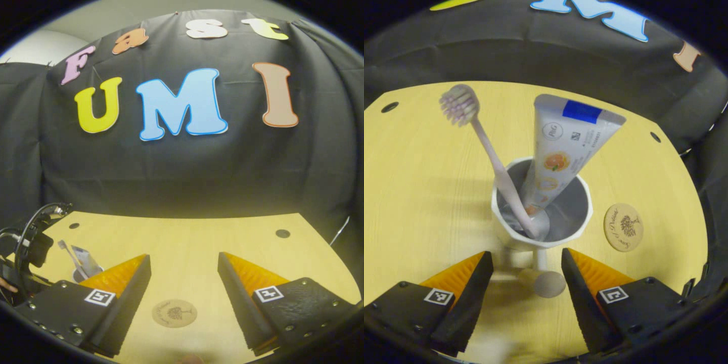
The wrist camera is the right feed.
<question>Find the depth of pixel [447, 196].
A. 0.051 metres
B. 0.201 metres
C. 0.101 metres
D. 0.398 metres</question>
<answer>B</answer>
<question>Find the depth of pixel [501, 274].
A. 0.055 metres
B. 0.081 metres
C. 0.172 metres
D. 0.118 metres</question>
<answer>C</answer>
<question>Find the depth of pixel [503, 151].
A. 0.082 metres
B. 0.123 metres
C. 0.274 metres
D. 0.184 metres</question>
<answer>C</answer>
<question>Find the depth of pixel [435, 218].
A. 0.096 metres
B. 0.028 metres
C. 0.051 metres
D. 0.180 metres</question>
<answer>D</answer>
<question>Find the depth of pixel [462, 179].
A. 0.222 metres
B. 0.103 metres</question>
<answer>A</answer>
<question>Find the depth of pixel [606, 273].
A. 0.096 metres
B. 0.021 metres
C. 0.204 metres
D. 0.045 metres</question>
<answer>A</answer>
